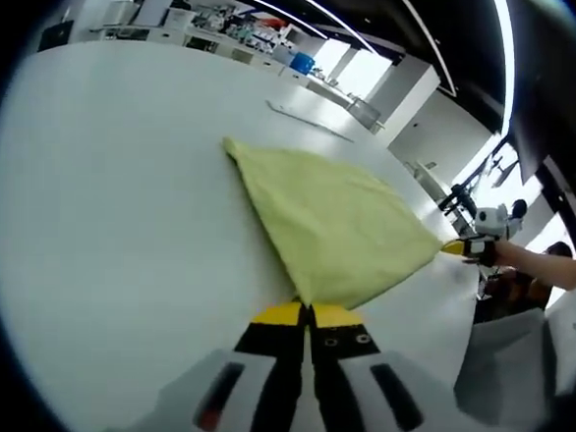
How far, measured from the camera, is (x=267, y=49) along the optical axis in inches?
178.40

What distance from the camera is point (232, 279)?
4.98 inches

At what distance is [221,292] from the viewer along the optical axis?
0.383ft

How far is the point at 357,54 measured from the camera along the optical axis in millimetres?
4826

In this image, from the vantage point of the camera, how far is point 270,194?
0.181 metres

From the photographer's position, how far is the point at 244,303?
11.9 cm

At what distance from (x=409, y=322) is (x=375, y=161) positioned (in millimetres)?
490

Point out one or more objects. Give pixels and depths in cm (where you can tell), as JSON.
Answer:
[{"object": "yellow garment", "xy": [335, 226], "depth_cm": 19.8}, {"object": "white table", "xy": [109, 242]}]

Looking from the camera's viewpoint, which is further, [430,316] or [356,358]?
[430,316]

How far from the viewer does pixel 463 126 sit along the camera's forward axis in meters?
3.219

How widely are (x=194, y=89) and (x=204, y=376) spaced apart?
0.404 meters

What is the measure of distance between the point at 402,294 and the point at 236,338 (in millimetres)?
191

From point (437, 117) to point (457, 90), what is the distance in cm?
96.3

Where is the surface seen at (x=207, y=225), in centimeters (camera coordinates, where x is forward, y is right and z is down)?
(14.5, -5.9, 0.7)

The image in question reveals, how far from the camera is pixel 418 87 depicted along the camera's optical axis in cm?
312.0

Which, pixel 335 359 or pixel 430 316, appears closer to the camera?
pixel 335 359

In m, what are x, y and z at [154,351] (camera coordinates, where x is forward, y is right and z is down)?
(0.072, -0.070, 0.069)

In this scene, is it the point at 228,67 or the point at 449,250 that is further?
the point at 228,67
